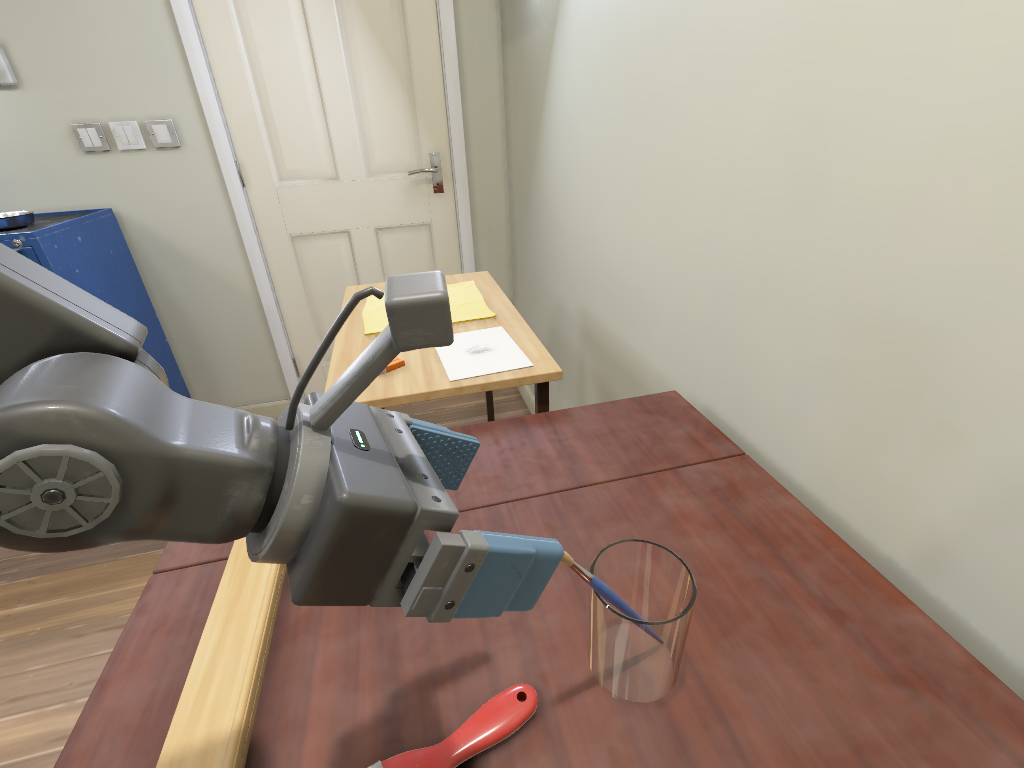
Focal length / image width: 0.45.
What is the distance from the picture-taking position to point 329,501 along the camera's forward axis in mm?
186

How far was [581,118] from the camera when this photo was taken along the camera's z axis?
120.3 centimetres

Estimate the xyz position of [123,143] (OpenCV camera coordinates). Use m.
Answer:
(-1.332, -0.824, 1.669)

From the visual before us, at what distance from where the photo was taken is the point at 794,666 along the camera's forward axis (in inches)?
17.19

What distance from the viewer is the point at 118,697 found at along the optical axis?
440 millimetres

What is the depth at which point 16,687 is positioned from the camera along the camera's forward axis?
1.21m

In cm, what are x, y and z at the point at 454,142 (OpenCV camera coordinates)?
(-22.6, -94.7, 190.9)

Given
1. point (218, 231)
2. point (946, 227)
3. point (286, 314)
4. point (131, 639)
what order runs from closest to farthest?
1. point (946, 227)
2. point (131, 639)
3. point (218, 231)
4. point (286, 314)

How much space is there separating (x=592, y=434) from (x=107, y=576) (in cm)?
164.4

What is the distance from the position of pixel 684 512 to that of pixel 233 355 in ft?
6.79

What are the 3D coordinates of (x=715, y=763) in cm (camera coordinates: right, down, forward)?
(15.7, 29.2, 37.5)

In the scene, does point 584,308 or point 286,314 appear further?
point 286,314

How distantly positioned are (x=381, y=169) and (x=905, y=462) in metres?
1.92

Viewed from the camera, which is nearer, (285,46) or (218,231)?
(285,46)

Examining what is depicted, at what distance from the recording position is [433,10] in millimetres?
1715

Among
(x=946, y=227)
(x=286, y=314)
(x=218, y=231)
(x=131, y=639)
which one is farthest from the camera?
(x=286, y=314)

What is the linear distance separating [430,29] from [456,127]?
12.55 inches

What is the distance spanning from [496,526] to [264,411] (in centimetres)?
196.9

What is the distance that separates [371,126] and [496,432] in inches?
61.68

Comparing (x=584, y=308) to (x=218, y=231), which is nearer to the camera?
(x=584, y=308)

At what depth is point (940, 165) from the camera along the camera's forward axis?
44.1 cm

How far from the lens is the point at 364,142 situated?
1.86 metres

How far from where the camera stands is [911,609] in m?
0.48
